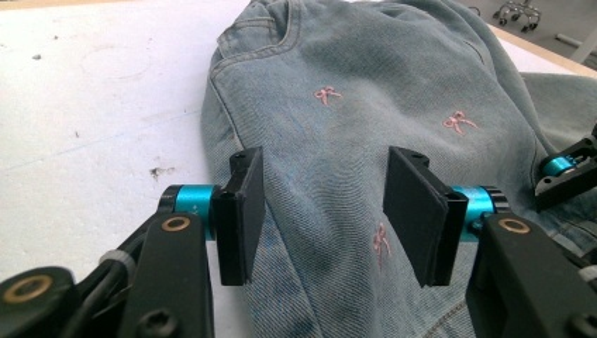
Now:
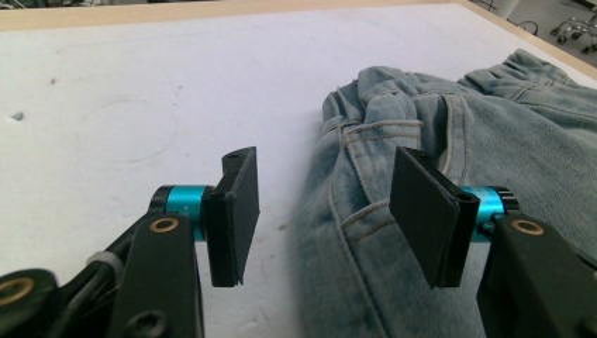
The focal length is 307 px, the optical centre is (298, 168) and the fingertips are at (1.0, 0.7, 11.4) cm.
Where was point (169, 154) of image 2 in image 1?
[147, 74]
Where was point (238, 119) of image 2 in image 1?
[194, 55]
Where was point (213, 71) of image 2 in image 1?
[173, 29]
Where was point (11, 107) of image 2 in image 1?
[30, 53]
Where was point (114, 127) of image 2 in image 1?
[106, 61]
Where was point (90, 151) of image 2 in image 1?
[92, 73]
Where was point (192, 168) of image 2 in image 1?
[164, 81]
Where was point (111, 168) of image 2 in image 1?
[108, 81]
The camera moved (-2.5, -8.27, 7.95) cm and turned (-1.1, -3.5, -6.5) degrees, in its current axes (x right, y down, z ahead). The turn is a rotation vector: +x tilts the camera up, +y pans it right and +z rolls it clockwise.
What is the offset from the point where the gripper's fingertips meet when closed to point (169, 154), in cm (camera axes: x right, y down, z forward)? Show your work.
Same point in image 1: (147, 74)
Lens distortion: small
Without the rotation = (147, 74) rotated by (1.1, 3.5, 6.5) degrees = (180, 55)
Shift in y = 55 - 154 = -99 px
Pixels from centre = 55 - 168 = -113 px
Depth = (focal length * move down - pixels from centre * move ahead) / shift = (307 * (-8.27) - (-113) * 7.95) / (-99) = (-2538.89 - (-898.35)) / (-99) = -1640.54 / (-99) = 16.6 cm
Right of the camera = (x - centre x) * depth / focal length = (169 - 298) * 16.6 / 307 = -7.0 cm
Down from the camera = (y - centre y) * depth / focal length = (154 - 168) * 16.6 / 307 = -0.8 cm
From the fingertips = (right, down, depth) - fingertips = (-7.0, -0.8, 16.6) - (1.0, 0.7, 11.4) = (-8.0, -1.5, 5.2) cm
Is that point where the fingertips would close? no
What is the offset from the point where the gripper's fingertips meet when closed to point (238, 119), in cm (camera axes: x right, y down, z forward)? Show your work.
Same point in image 1: (194, 55)
Lens distortion: small
Without the rotation = (194, 55) rotated by (1.1, 3.5, 6.5) degrees = (227, 40)
Shift in y = 40 - 119 = -79 px
Pixels from centre = 40 - 168 = -128 px
Depth = (focal length * move down - pixels from centre * move ahead) / shift = (307 * (-8.27) - (-128) * 7.95) / (-79) = (-2538.89 - (-1017.6)) / (-79) = -1521.29 / (-79) = 19.3 cm
Right of the camera = (x - centre x) * depth / focal length = (238 - 298) * 19.3 / 307 = -3.8 cm
Down from the camera = (y - centre y) * depth / focal length = (119 - 168) * 19.3 / 307 = -3.1 cm
From the fingertips = (right, down, depth) - fingertips = (-3.8, -3.1, 19.3) - (1.0, 0.7, 11.4) = (-4.8, -3.8, 7.9) cm
Is that point where the fingertips would close? no
